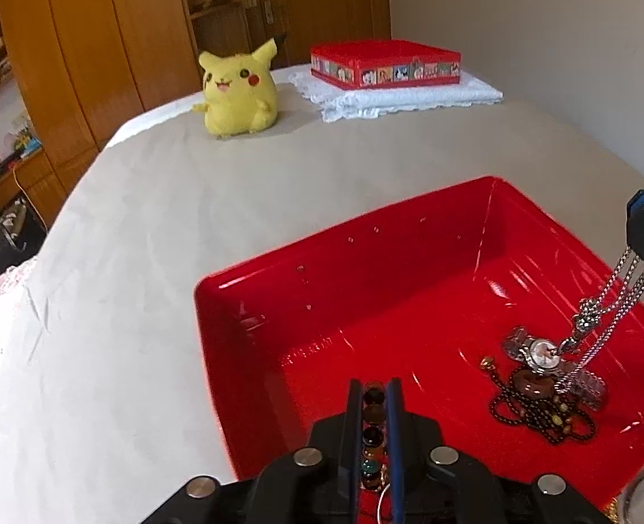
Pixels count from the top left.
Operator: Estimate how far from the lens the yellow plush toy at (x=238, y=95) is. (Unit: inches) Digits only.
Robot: 19.1
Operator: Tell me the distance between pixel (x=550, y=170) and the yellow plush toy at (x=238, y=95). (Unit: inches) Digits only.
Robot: 18.1
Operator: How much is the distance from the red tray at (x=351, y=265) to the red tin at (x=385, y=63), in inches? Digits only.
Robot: 18.1
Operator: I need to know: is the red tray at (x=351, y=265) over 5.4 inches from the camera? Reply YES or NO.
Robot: YES
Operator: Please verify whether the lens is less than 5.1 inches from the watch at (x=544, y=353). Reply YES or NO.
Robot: NO
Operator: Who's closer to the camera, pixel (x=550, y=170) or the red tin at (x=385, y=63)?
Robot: pixel (x=550, y=170)
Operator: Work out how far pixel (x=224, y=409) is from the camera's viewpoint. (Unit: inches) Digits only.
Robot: 6.3
